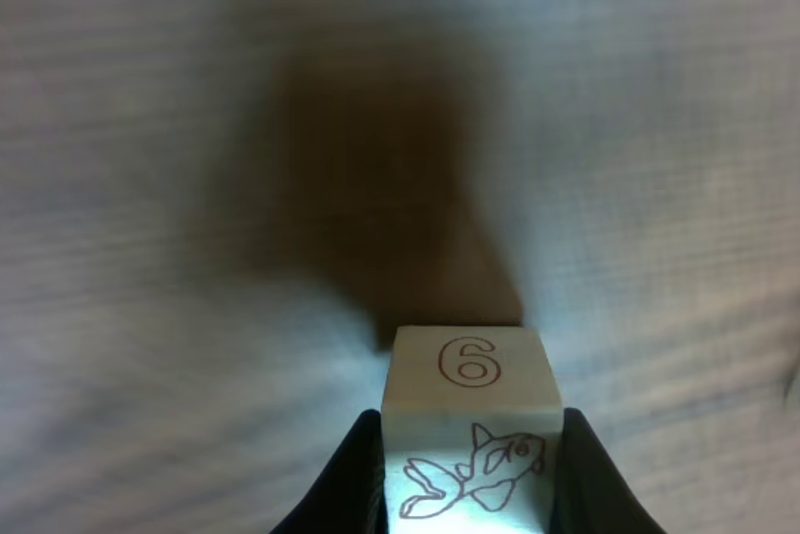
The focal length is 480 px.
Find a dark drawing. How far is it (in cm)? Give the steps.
Pixel: (479, 481)
Edges: (407, 475), (544, 461)
Apparent size = √((544 − 407)² + (475 − 461)²) = 138 px
Actual size ≈ 2.4 cm
Distance = focal length × actual size ÷ apparent size = 480 × 2.4 ÷ 138 = 8.3 cm
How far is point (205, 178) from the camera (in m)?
0.09
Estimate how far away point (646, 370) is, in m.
0.12
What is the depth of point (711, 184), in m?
0.10
